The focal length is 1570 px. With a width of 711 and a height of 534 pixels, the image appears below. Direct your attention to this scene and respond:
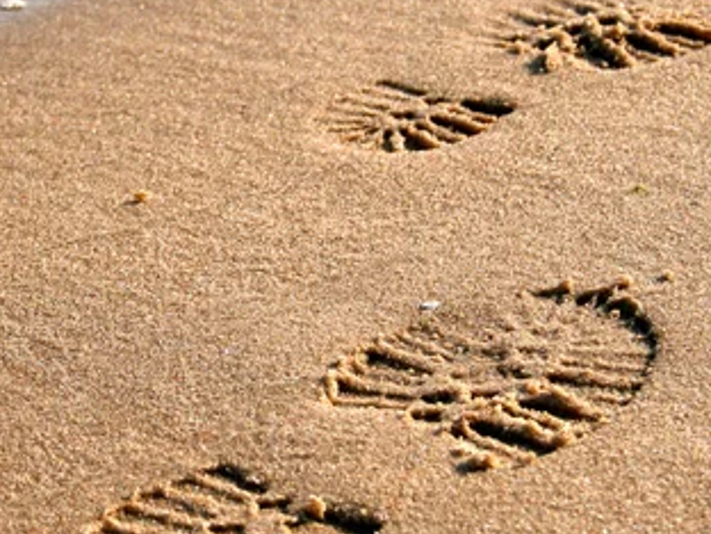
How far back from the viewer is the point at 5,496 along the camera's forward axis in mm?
2346

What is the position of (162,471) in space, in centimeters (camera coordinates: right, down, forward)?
(-29, 31, 238)

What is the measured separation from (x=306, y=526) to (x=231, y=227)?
86cm

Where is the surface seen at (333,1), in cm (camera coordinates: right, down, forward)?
(-5, -65, 385)

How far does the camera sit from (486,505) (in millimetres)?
2296

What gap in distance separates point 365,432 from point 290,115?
1105 millimetres

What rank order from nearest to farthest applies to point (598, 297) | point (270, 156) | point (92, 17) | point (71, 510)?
1. point (71, 510)
2. point (598, 297)
3. point (270, 156)
4. point (92, 17)

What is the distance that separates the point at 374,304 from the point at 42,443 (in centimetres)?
64

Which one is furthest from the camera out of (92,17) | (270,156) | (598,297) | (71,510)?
(92,17)

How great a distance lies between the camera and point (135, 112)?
3414 millimetres

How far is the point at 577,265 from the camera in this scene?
2.82 m

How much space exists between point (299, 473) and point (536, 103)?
4.18 feet

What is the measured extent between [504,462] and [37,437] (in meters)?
0.73

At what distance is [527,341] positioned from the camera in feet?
8.67

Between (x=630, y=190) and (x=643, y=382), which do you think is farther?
(x=630, y=190)

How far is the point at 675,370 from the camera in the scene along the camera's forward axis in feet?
8.36

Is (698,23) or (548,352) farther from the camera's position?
(698,23)

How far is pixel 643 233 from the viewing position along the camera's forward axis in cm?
290

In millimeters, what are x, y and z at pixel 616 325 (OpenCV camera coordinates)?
(437, 97, 2670)

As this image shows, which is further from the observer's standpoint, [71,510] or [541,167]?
[541,167]

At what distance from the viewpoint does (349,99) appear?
3.42 m

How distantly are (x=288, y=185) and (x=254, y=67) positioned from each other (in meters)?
0.54

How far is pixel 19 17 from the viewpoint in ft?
12.7
